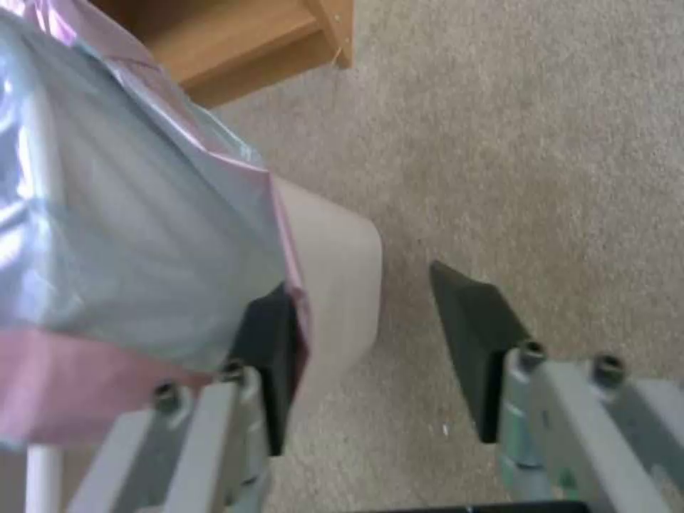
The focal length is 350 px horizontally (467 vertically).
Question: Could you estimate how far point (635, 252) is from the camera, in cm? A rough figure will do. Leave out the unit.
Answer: 31

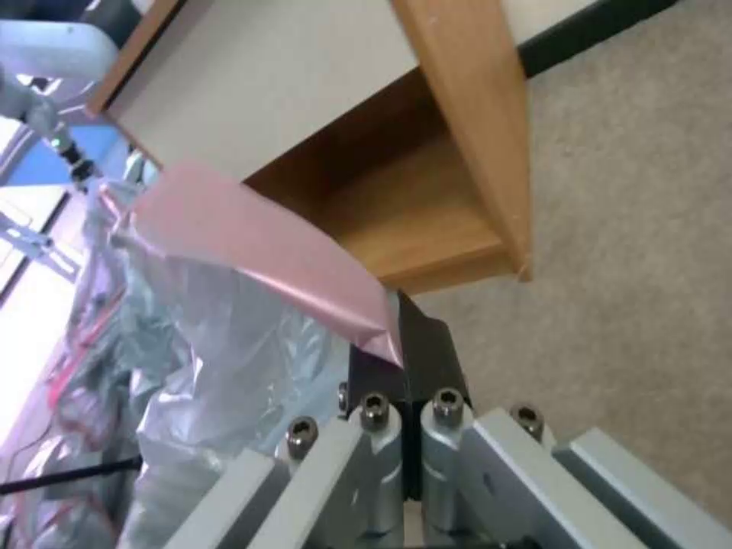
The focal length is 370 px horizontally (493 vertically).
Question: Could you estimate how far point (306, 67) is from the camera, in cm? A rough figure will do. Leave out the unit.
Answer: 37

